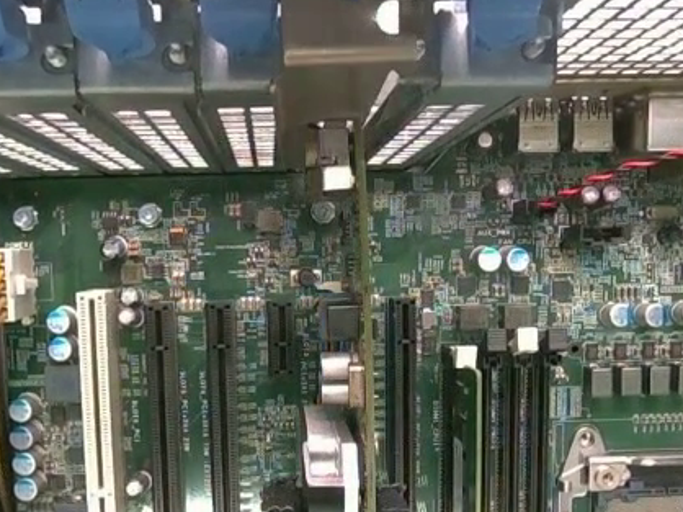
Estimate the distance between the camera and the vent grille located at (664, 17). I need it in centimetres. Leave out the unit.
=> 14.7
Estimate the distance between the camera and point (484, 326). I need it in centimetres. Leave out the unit.
=> 22.3
Estimate the distance between the camera and point (414, 247). I need it in centimetres. Leave out the unit.
=> 22.5
